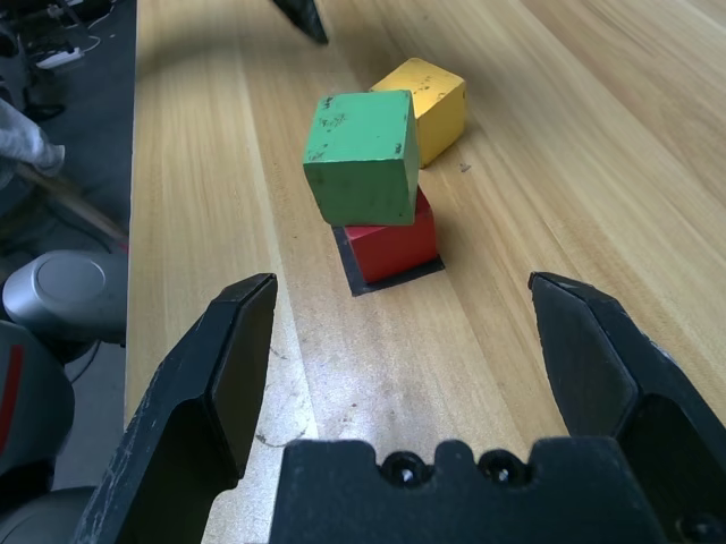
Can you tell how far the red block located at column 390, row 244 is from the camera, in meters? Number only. 0.21
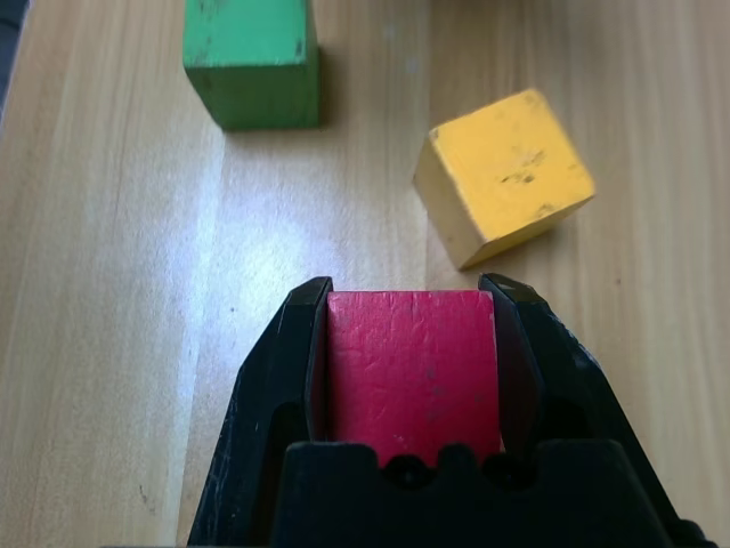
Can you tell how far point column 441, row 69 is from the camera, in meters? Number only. 0.19
